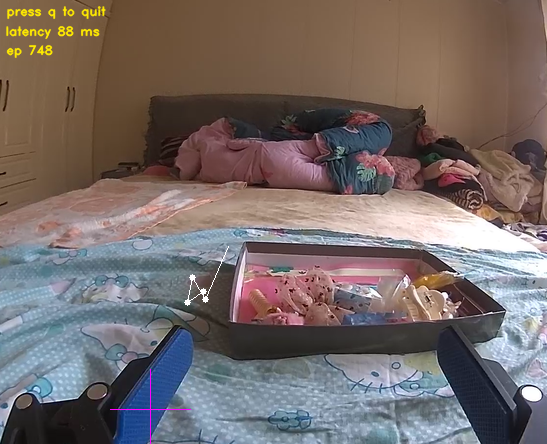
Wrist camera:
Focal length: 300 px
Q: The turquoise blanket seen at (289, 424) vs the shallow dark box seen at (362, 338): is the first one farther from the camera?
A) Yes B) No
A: B
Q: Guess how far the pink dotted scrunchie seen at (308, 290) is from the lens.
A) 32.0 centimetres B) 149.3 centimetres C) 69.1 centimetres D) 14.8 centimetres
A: A
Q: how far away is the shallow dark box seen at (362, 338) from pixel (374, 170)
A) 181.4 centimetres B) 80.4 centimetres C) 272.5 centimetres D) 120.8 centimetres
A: D
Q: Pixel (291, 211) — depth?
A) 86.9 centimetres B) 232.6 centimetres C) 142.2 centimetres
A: A
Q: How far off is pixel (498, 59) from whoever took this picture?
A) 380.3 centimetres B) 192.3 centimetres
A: B
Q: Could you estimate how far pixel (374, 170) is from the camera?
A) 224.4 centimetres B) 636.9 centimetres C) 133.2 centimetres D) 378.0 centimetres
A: C
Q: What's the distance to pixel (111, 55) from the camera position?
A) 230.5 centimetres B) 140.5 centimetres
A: A
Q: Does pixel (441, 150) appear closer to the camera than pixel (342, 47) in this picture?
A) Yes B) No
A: A
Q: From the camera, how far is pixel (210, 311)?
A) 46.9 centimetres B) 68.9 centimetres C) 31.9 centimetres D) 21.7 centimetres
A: C
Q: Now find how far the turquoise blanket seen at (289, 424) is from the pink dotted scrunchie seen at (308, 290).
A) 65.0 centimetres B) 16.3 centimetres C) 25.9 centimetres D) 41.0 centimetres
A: B
